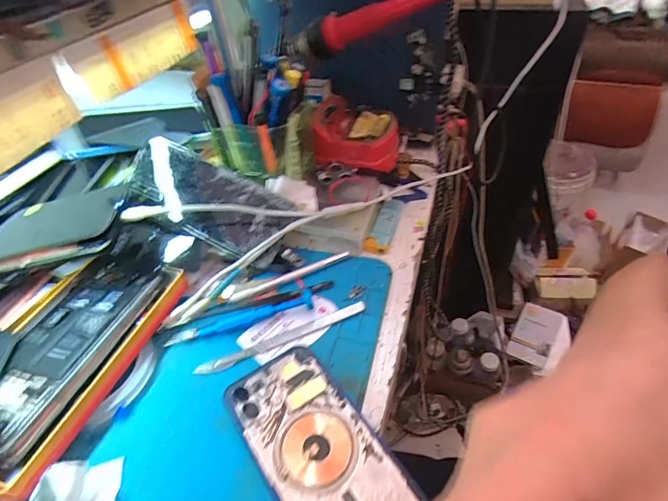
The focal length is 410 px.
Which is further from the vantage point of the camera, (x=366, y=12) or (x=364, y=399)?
(x=366, y=12)

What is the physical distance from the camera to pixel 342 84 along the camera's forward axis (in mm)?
480

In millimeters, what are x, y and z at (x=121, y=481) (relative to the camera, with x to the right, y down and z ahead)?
(-128, 140, 249)

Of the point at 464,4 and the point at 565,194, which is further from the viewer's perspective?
the point at 565,194

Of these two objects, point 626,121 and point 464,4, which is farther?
point 626,121

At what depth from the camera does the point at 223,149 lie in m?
0.392

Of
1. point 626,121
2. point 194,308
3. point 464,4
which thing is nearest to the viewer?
point 194,308

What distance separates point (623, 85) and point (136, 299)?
211.4 cm

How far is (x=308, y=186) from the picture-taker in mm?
412

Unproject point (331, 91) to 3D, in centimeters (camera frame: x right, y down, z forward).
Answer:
(-0.2, -18.9, 48.4)

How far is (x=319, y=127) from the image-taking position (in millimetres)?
448

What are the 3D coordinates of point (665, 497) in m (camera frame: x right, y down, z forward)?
(0.120, 0.089, 0.144)

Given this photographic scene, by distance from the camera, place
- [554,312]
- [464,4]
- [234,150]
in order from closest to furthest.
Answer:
[234,150], [464,4], [554,312]

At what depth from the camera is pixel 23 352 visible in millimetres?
307

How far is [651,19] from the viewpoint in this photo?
6.808ft

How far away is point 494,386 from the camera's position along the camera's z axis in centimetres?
102.6

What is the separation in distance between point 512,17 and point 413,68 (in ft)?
0.875

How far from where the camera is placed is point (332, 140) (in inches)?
17.64

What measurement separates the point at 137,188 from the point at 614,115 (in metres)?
2.058

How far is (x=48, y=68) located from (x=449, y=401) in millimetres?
1148

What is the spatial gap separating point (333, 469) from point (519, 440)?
0.126 metres

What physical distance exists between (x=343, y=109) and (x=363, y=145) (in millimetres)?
74

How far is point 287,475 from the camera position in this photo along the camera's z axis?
240mm
